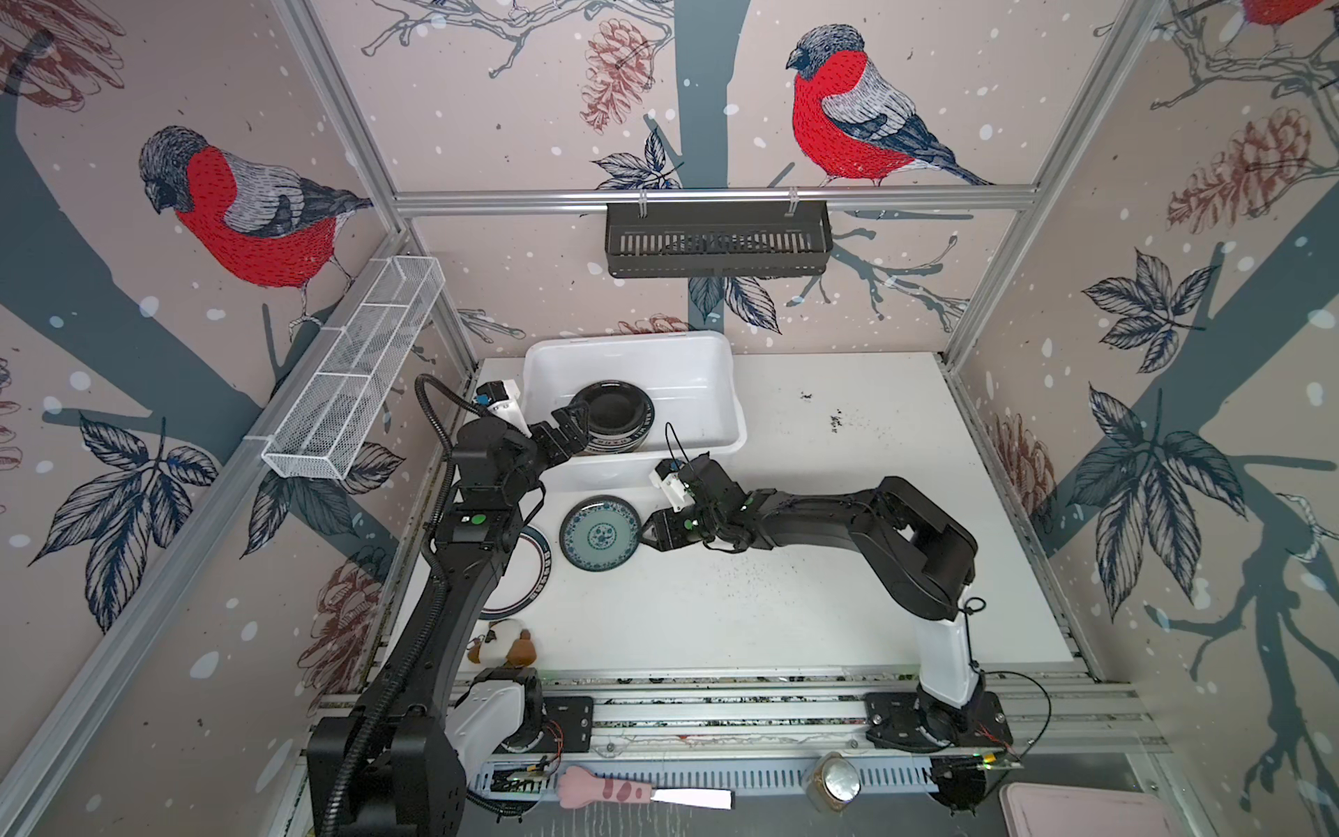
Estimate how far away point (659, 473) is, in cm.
87.7
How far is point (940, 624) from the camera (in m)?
0.544
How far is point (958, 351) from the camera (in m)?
1.246
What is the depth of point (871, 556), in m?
0.534
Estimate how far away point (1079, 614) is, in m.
0.889
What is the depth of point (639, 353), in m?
1.243
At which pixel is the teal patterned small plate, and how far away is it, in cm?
(600, 532), 95.1 cm
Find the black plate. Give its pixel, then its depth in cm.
(623, 402), 111.4 cm
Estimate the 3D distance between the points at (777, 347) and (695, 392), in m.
0.255
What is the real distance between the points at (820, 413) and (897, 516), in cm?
59.8
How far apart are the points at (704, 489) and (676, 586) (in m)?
0.237
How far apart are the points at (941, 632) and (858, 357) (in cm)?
80.4
